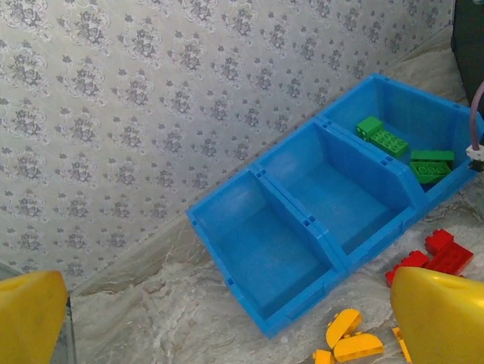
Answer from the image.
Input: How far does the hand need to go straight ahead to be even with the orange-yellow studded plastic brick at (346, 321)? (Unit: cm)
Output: ~24.8 cm.
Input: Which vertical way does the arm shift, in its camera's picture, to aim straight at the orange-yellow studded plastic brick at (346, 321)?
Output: Down.
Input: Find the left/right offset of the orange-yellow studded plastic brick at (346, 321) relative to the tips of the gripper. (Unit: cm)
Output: 17.0 cm right.
